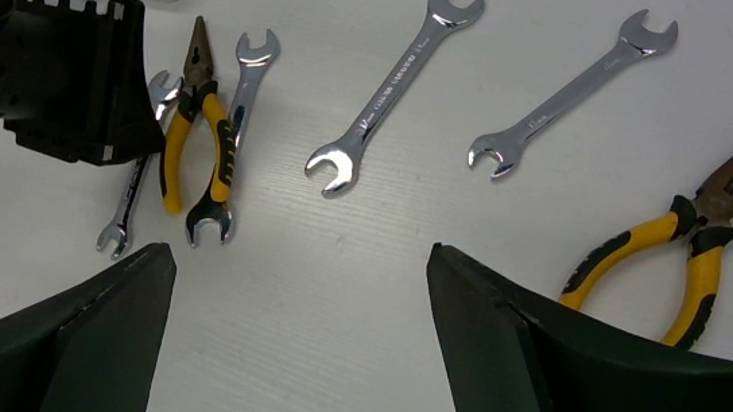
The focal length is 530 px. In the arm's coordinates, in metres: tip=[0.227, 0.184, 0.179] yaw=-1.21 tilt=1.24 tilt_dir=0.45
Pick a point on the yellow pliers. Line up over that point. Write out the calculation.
Yellow pliers: pixel (704, 217)
Spot straight below the gripper: (374, 327)
Error right in the image ≈ 0.178 m
Error up in the image ≈ 0.050 m
Image right, in the arm's axes = (cos(yaw), sin(yaw)) = (cos(-1.21), sin(-1.21)) = (0.353, -0.936)
Image up, in the arm's axes = (-sin(yaw), cos(yaw)) = (0.936, 0.353)
Move = error right × image right + error up × image up = 0.178 × (0.353, -0.936) + 0.050 × (0.936, 0.353) = (0.110, -0.149) m
Goal = tip + move = (0.227, 0.184) + (0.110, -0.149) = (0.337, 0.035) m
Distance to move = √(0.110² + (-0.149)²) = 0.185 m
Already lined up (within 0.02 m)? 0.185 ≥ 0.02, so no
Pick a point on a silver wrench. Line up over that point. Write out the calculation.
Silver wrench: pixel (255, 59)
Spot straight below the gripper: (374, 327)
Error right in the image ≈ -0.079 m
Error up in the image ≈ 0.195 m
Image right, in the arm's axes = (cos(yaw), sin(yaw)) = (cos(-1.21), sin(-1.21)) = (0.353, -0.936)
Image up, in the arm's axes = (-sin(yaw), cos(yaw)) = (0.936, 0.353)
Move = error right × image right + error up × image up = -0.079 × (0.353, -0.936) + 0.195 × (0.936, 0.353) = (0.155, 0.143) m
Goal = tip + move = (0.227, 0.184) + (0.155, 0.143) = (0.382, 0.327) m
Distance to move = √(0.155² + 0.143²) = 0.211 m
Already lined up (within 0.02 m)? 0.211 ≥ 0.02, so no
